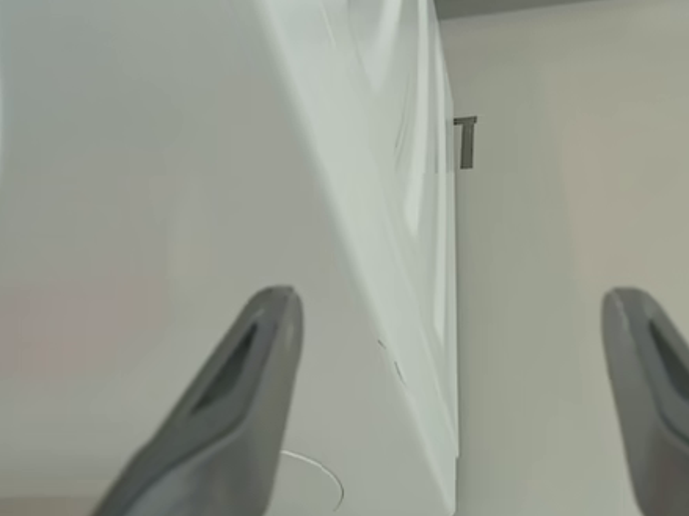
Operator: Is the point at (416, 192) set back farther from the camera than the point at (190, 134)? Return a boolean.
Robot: True
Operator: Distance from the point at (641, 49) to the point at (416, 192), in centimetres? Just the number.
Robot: 45.0
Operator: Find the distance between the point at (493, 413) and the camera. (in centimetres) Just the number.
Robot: 50.5
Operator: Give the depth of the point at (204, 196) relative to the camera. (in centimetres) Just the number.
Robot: 26.2
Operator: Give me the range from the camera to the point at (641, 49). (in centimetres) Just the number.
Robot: 75.1
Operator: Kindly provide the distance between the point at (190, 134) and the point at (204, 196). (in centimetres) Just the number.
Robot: 2.6
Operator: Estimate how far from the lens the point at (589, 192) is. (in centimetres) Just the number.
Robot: 63.0
